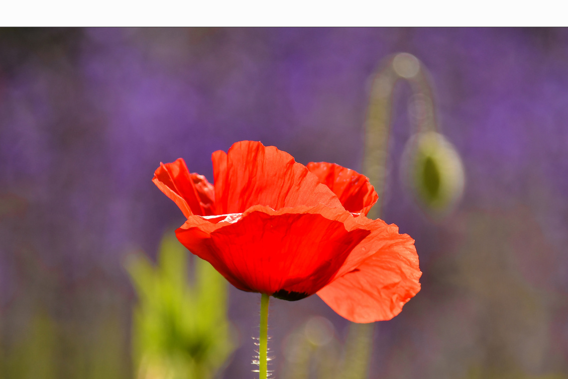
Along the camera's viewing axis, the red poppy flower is 19.5 cm out.
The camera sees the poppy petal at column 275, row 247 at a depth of 19.7 cm.
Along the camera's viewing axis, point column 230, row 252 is 19.8 cm out.
